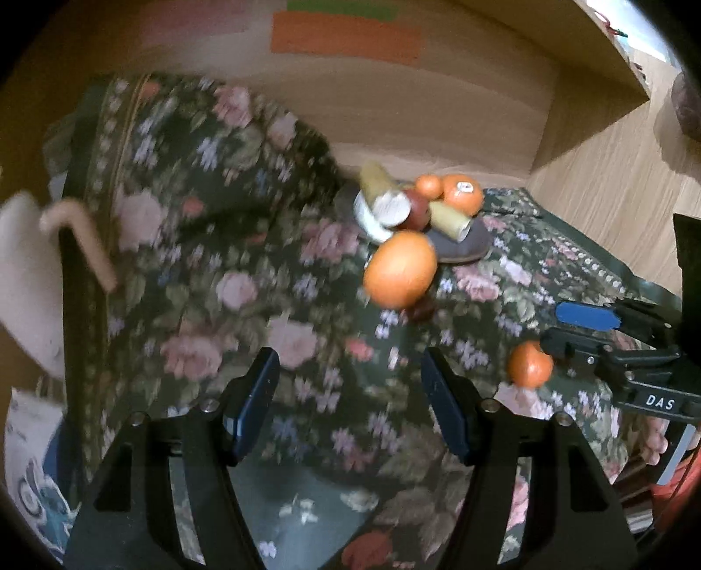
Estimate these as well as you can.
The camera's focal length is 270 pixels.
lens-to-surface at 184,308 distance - 7 inches
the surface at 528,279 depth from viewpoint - 11 inches
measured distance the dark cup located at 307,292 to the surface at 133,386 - Dark cup not found
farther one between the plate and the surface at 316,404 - The plate
